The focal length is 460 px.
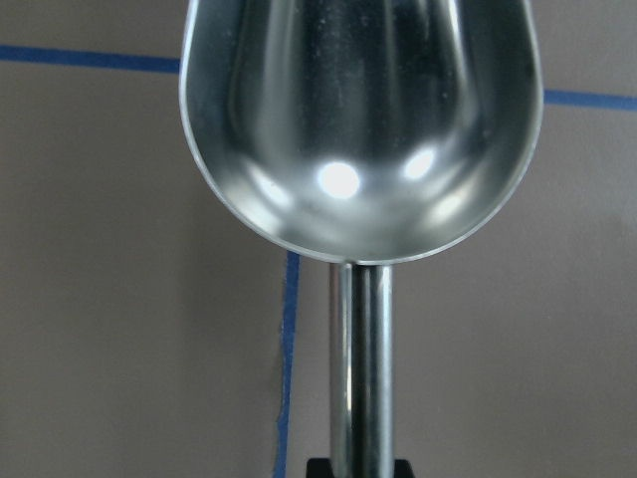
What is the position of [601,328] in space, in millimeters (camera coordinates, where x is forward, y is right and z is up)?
(362, 222, -72)

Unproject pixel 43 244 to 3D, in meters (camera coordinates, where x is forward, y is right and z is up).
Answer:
(0.315, -0.189, -0.005)

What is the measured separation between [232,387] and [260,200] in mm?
242

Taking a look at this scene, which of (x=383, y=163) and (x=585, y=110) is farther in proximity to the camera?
(x=585, y=110)

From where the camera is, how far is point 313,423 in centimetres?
35.3

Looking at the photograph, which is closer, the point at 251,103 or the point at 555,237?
the point at 251,103

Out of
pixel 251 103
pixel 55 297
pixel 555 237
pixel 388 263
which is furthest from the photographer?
pixel 555 237

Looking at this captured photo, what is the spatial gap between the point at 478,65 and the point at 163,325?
0.889ft

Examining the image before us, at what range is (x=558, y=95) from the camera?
1.082 feet

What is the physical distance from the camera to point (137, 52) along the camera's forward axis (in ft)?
0.990

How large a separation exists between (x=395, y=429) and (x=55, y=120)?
0.331m

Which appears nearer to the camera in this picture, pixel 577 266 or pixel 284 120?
pixel 284 120

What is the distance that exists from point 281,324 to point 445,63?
0.232 m

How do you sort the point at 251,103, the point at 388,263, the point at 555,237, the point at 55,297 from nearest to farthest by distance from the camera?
the point at 388,263 < the point at 251,103 < the point at 55,297 < the point at 555,237

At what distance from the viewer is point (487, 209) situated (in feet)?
0.464

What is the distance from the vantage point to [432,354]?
1.158 ft

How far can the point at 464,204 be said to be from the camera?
5.74 inches

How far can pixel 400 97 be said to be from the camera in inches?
6.07

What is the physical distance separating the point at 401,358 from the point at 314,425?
0.277ft

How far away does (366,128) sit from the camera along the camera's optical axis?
0.504 feet

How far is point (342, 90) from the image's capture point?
153mm

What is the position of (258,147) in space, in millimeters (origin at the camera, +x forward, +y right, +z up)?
(145, -19, 28)

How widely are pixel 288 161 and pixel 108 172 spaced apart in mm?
211
